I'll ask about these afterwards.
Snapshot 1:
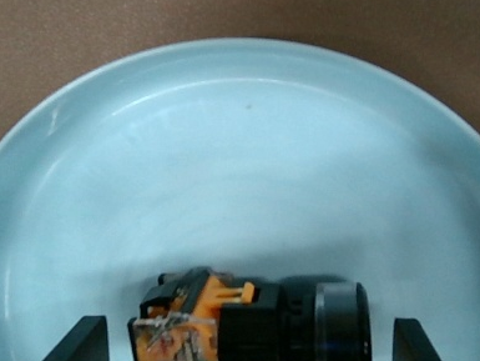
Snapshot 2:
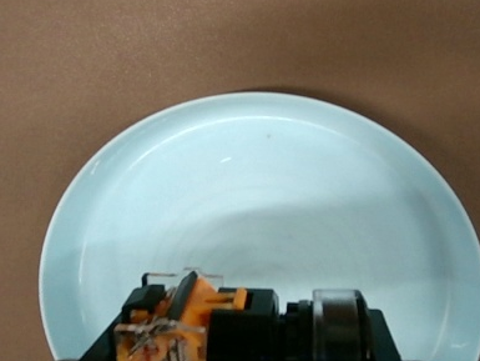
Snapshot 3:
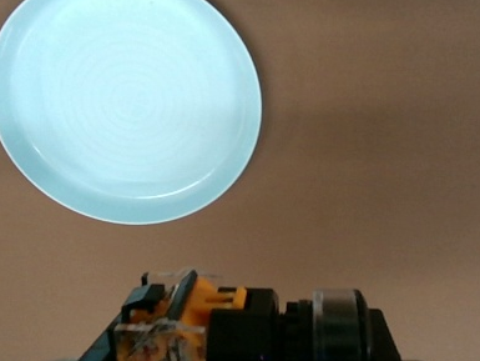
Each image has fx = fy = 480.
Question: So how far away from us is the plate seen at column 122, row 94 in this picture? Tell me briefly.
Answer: Roughly 35.3 cm.

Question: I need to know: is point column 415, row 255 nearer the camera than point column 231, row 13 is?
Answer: no

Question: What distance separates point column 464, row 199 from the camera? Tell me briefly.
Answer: 40.5 cm from the camera.

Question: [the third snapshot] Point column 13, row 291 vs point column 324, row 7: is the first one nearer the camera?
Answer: no

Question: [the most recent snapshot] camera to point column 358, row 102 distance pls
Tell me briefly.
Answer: Point column 358, row 102 sits about 36.3 cm away.

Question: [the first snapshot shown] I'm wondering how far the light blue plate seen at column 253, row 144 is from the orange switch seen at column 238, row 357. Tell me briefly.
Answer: They're about 6.0 cm apart.

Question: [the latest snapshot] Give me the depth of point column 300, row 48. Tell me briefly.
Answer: About 34.4 cm from the camera.

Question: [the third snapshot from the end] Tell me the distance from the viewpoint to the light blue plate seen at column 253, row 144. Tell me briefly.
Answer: It's roughly 14.5 cm from the lens.

